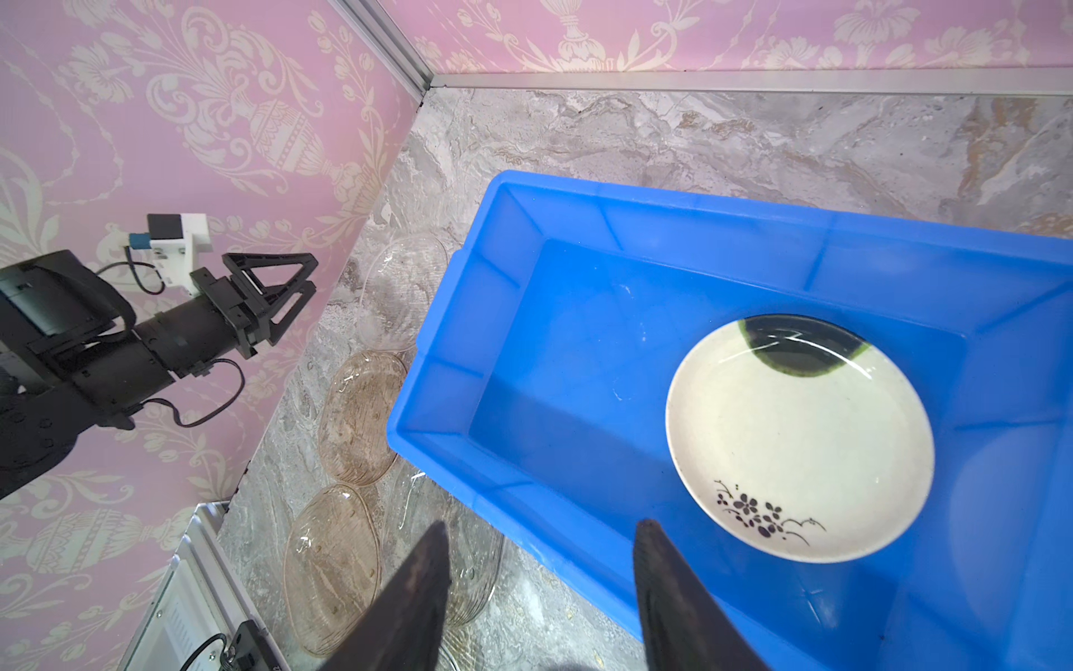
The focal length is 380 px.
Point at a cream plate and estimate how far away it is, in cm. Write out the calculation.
Pixel: (799, 429)
Edges: (747, 543), (852, 333)
Span in pixels = sqrt((852 - 747)**2 + (543 - 333)**2) = 235 px
Real span ~ 14.8 cm
Depth = focal length * real span / span in pixels = 380 * 14.8 / 235 = 23.9 cm
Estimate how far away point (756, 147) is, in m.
0.340
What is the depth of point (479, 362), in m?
0.375
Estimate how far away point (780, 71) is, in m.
0.355
